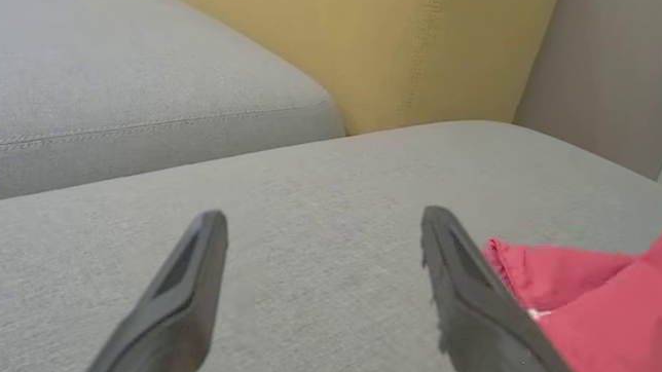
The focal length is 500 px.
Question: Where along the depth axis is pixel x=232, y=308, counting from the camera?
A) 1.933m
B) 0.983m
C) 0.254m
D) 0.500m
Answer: C

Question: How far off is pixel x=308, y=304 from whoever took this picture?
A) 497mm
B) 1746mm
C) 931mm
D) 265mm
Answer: D

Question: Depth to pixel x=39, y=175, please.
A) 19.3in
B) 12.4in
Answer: A

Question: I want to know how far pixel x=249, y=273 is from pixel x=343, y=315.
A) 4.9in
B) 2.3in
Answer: B

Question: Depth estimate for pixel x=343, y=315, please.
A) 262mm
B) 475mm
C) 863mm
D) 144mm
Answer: A

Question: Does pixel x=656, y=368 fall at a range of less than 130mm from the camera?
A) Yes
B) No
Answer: B

